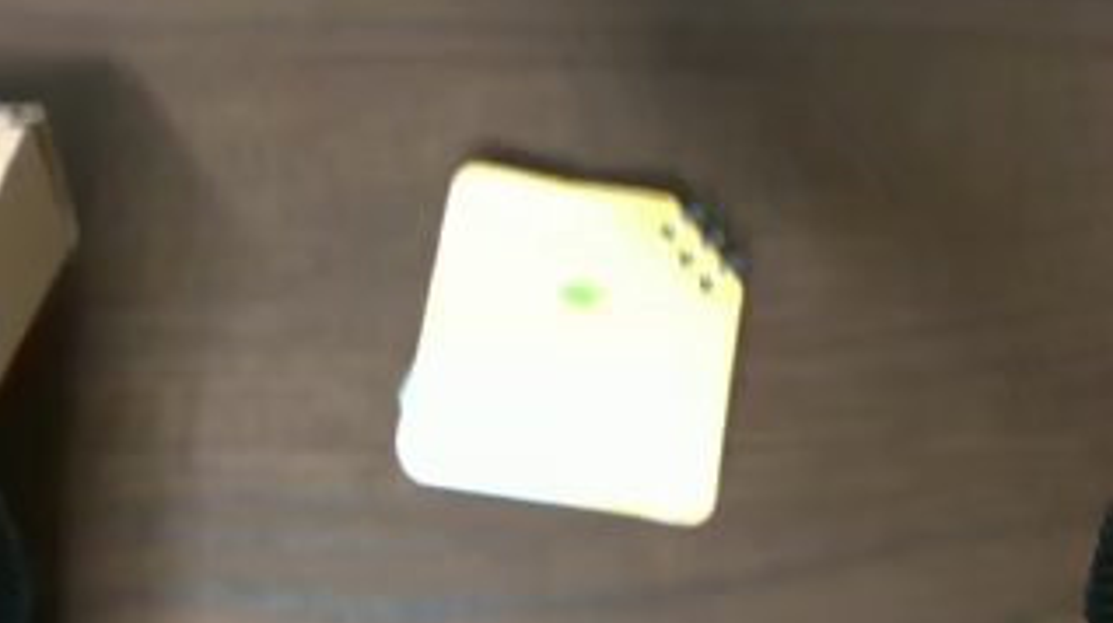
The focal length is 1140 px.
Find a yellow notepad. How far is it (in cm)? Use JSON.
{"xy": [582, 306], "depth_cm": 29.5}
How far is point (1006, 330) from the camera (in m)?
0.30
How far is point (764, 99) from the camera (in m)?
0.32
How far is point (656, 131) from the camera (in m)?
0.32
